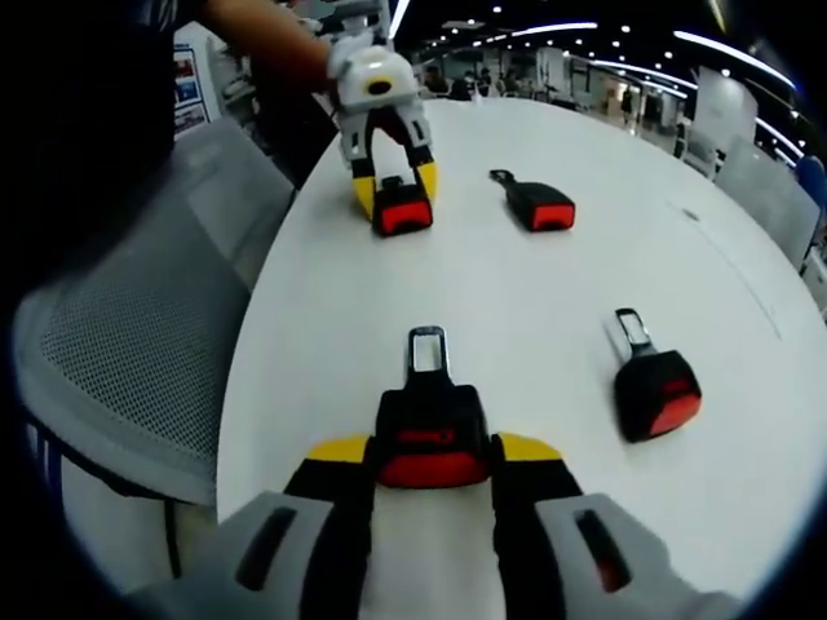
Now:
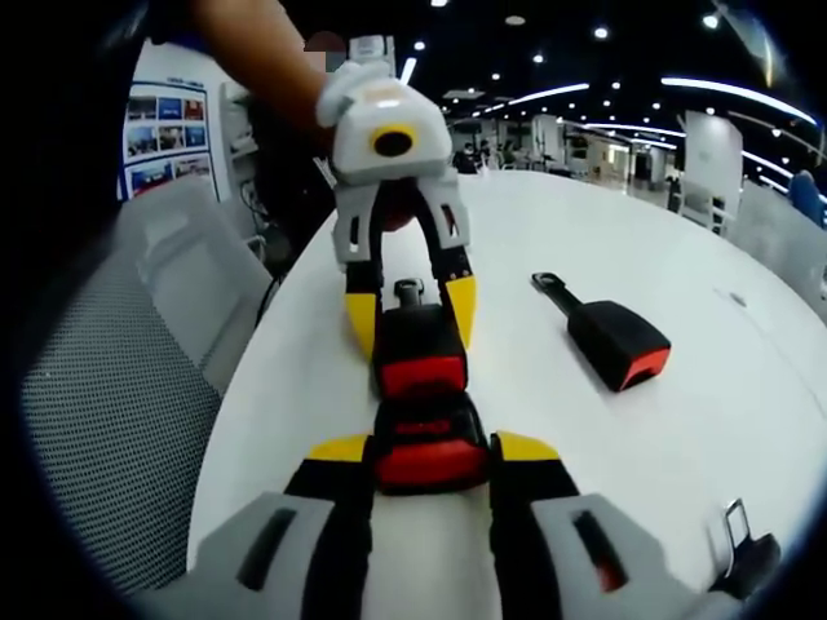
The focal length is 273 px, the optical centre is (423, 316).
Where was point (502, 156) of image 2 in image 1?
[503, 85]
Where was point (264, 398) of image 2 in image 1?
[296, 249]
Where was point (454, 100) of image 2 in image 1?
[453, 30]
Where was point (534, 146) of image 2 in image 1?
[537, 77]
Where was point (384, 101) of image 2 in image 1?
[372, 63]
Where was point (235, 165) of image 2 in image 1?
[230, 110]
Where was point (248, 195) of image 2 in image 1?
[251, 133]
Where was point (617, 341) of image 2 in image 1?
[529, 198]
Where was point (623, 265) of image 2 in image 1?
[577, 171]
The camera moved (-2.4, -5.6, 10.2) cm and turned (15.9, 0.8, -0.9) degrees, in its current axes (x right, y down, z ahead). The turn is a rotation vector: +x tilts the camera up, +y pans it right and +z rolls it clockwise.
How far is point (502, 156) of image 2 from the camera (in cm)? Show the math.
In image 1: (503, 85)
Lens distortion: too large to triangulate
Depth by eye ≈ 505.8 cm
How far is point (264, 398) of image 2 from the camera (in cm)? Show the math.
In image 1: (296, 249)
Lens distortion: too large to triangulate
Depth by eye ≈ 15.9 cm
